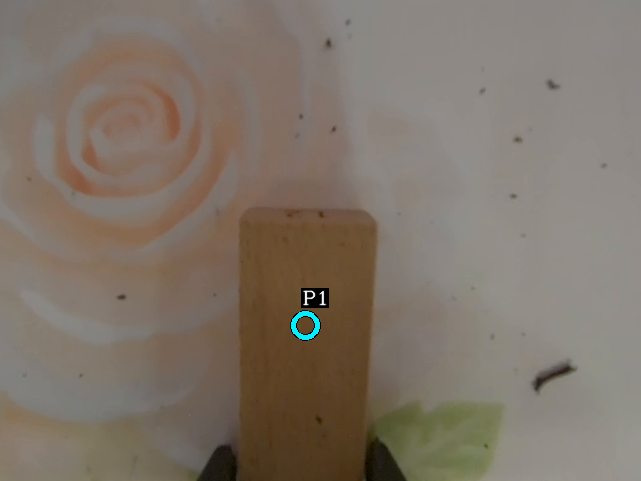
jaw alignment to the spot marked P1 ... Right 0.0 cm / up 4.0 cm.
